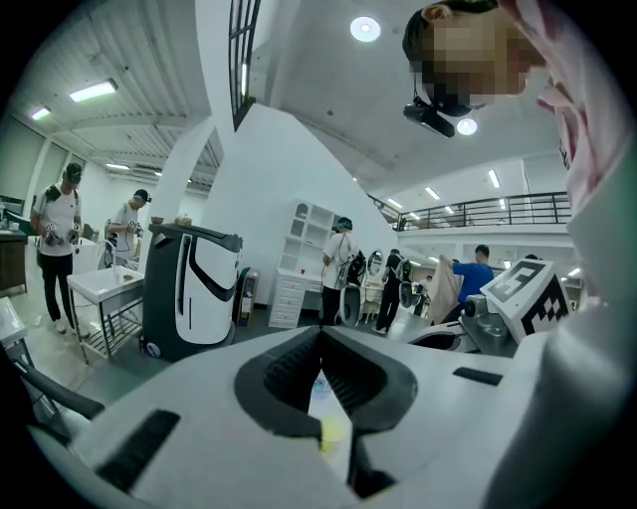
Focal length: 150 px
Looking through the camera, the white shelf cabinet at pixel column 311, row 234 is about 2.35 m away.
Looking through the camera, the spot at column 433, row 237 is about 3.97 m away.
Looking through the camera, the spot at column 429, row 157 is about 4.25 m away.
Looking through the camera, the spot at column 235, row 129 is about 1.92 m away.
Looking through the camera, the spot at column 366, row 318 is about 2.65 m away.
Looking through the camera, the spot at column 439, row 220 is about 4.30 m away.
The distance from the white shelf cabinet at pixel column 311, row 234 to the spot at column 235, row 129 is 2.24 m.
